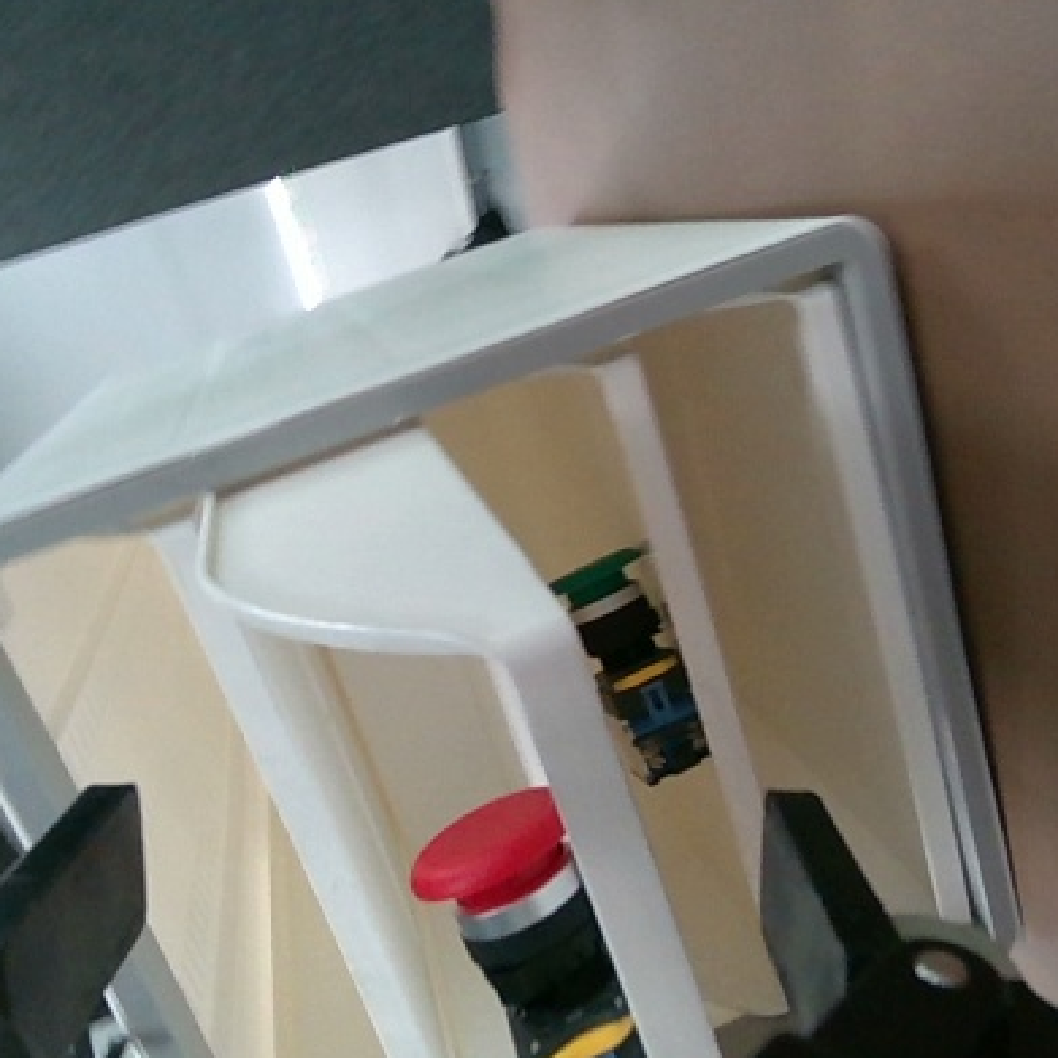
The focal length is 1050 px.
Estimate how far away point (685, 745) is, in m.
0.360
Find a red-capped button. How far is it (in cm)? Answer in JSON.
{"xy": [493, 856], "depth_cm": 22.1}
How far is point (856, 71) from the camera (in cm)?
30.4
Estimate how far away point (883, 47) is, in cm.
28.8
